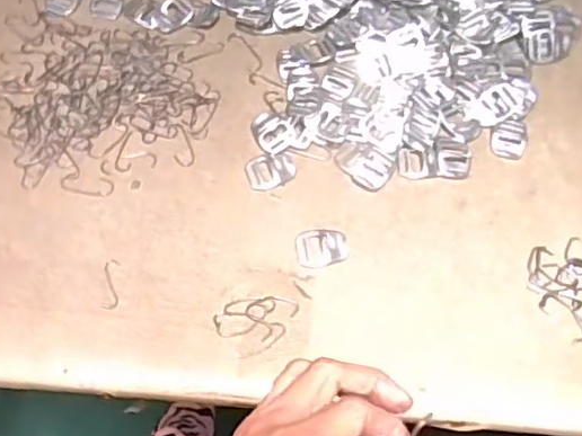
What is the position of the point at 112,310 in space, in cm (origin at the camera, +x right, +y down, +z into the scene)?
(-13.0, 6.7, 46.7)

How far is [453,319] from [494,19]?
11.25 inches

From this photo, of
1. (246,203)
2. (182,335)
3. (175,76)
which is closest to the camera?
(182,335)

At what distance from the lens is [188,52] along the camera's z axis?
1.914ft

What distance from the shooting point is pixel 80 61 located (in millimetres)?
570

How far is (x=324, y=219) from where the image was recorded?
516 mm

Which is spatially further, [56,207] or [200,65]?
[200,65]

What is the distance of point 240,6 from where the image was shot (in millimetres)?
607

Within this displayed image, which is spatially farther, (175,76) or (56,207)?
(175,76)

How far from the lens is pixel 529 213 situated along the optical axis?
533mm

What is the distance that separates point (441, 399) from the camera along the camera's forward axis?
457 millimetres

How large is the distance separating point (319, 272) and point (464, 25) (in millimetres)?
269

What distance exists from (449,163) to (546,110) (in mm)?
111

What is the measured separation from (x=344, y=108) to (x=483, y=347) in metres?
0.219

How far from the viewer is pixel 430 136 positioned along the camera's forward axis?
553 mm

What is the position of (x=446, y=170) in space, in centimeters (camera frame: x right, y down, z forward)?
(12.5, -3.9, 54.5)

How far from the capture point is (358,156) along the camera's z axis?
1.772 ft

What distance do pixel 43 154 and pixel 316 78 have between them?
24.0 cm

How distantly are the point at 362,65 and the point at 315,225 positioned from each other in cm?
16.1

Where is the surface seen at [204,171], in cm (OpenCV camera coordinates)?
(-7.0, -3.7, 52.7)

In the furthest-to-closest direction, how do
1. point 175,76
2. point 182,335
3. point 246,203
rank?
1. point 175,76
2. point 246,203
3. point 182,335

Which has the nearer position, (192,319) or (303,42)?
(192,319)

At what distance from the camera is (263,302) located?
478 mm
